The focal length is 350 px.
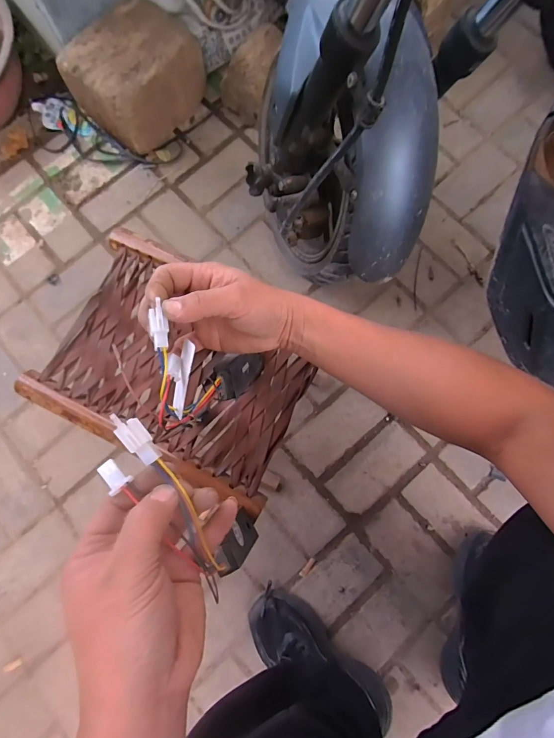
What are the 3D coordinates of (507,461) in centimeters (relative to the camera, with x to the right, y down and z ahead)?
(19.4, 7.8, 28.5)

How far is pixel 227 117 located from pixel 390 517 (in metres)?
0.923

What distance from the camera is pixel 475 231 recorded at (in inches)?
28.62

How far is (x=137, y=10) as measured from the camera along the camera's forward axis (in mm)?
739

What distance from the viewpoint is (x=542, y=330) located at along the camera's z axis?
384mm

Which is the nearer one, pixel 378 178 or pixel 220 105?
pixel 378 178

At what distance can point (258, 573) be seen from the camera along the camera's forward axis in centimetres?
61.6

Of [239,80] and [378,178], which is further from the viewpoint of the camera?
[239,80]

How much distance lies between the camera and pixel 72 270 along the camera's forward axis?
76.9cm

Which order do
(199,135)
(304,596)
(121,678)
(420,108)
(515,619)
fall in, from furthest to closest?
(199,135), (304,596), (420,108), (515,619), (121,678)

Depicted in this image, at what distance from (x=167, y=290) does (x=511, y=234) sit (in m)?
0.361

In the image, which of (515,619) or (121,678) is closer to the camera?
(121,678)

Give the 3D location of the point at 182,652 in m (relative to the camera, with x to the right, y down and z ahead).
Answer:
(-0.051, 0.155, 0.187)

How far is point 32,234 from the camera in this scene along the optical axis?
0.795m

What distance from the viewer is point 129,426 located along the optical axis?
0.714 ft

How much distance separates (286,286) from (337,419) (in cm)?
29.3

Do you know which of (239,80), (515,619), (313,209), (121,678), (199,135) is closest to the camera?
(121,678)

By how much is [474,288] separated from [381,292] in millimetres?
180

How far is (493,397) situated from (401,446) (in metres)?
0.393

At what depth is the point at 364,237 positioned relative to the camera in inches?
17.88

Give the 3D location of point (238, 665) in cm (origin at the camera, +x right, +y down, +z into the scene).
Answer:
(-6.5, 51.0, 58.2)

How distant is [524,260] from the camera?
362 millimetres

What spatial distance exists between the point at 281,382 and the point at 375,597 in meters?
0.460
